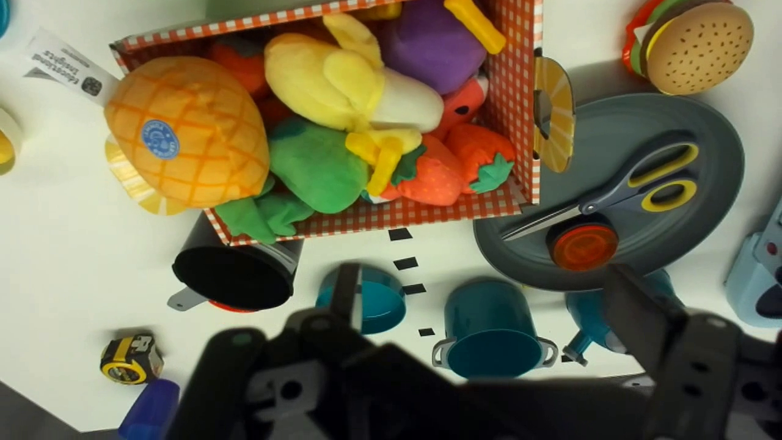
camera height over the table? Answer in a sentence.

The camera is 0.378 m above the table.

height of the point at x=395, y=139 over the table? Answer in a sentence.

The point at x=395, y=139 is 0.109 m above the table.

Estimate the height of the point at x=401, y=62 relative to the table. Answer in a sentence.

Measured up from the table, the point at x=401, y=62 is at 0.071 m.

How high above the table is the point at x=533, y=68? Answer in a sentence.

Measured up from the table, the point at x=533, y=68 is at 0.101 m.

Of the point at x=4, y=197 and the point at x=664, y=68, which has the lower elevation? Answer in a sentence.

The one that's lower is the point at x=4, y=197.

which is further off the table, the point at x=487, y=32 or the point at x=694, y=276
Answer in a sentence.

The one that's higher is the point at x=487, y=32.

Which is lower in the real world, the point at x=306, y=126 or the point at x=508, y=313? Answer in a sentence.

Of the point at x=306, y=126 and the point at x=508, y=313, the point at x=508, y=313 is lower.

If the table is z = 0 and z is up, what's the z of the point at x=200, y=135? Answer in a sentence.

The point at x=200, y=135 is 0.151 m above the table.

